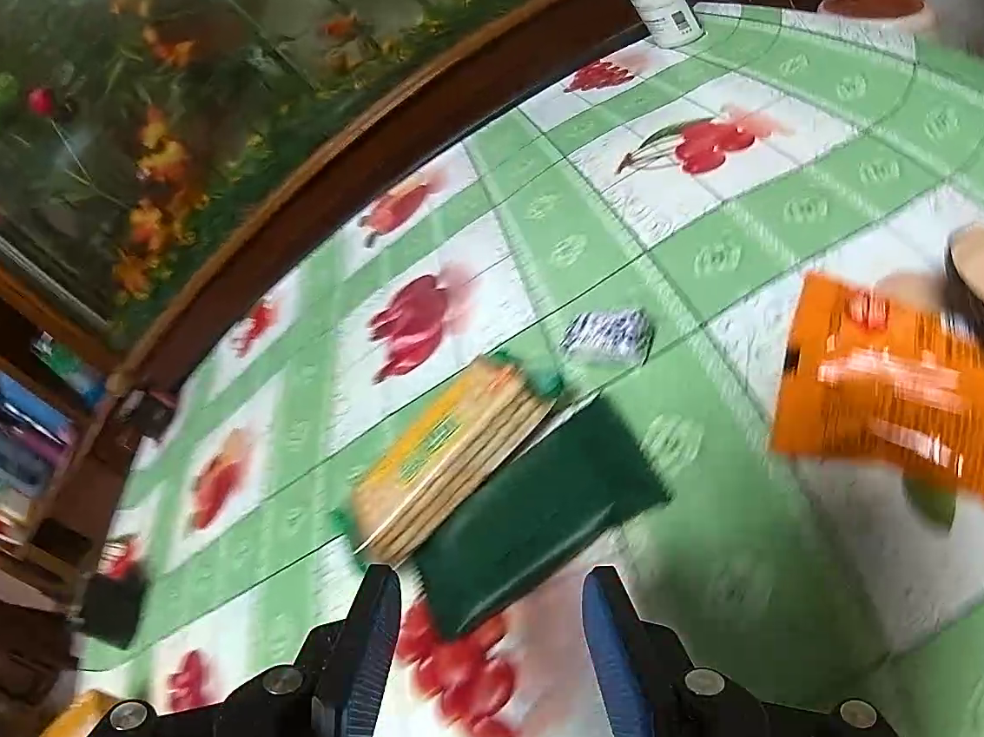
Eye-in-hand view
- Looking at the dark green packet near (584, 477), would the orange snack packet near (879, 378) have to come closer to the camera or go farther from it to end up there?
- Farther.
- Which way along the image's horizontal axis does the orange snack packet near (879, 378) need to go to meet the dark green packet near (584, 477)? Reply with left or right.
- Left.
